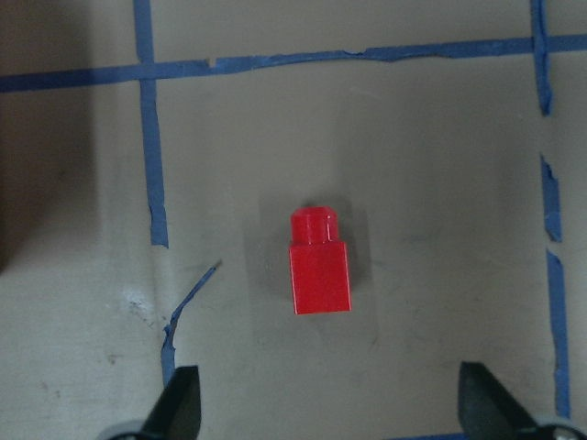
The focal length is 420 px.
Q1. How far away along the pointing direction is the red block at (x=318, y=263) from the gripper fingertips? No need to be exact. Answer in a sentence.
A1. Depth-wise, along the approach, the red block at (x=318, y=263) lies in front of the fingers by 7 centimetres.

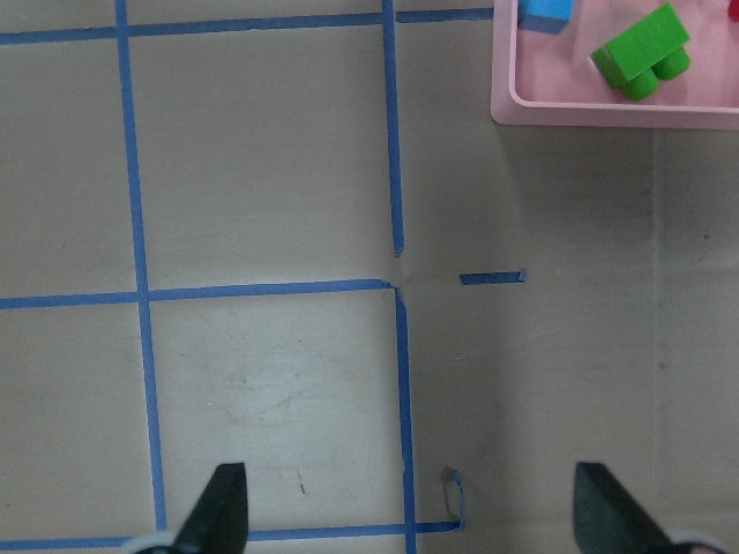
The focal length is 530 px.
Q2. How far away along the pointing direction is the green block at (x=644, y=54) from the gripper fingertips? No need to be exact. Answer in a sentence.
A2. Depth-wise, along the approach, the green block at (x=644, y=54) lies in front of the fingers by 31 centimetres.

